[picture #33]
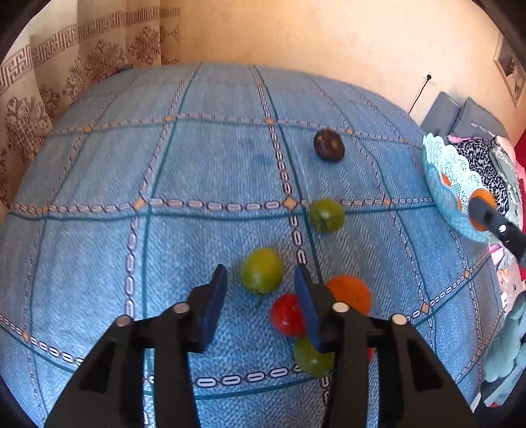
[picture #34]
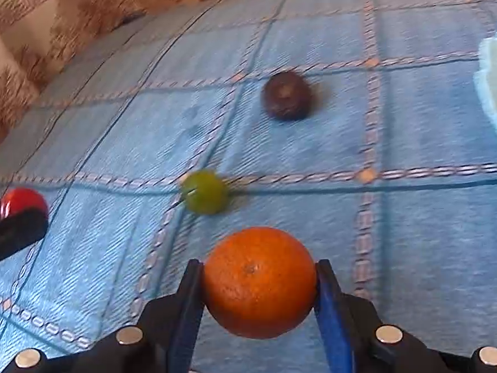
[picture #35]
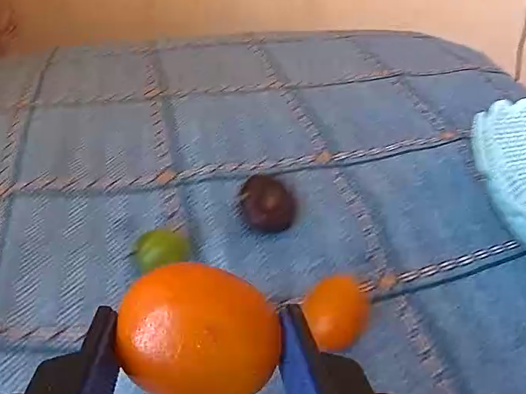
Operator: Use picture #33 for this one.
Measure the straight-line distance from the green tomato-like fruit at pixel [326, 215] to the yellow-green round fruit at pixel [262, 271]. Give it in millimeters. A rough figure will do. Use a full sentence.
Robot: The 3D distance between the green tomato-like fruit at pixel [326, 215] and the yellow-green round fruit at pixel [262, 271] comes to 68 millimetres.
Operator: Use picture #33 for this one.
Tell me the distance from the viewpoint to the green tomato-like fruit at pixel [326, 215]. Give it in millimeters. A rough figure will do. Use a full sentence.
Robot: The z-distance from the camera to the green tomato-like fruit at pixel [326, 215] is 151 millimetres.
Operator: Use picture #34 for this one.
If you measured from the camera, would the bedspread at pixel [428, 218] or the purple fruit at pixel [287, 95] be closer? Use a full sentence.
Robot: When the bedspread at pixel [428, 218] and the purple fruit at pixel [287, 95] are compared by distance to the camera, the closer is the bedspread.
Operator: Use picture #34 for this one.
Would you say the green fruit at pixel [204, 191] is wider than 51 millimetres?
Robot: No
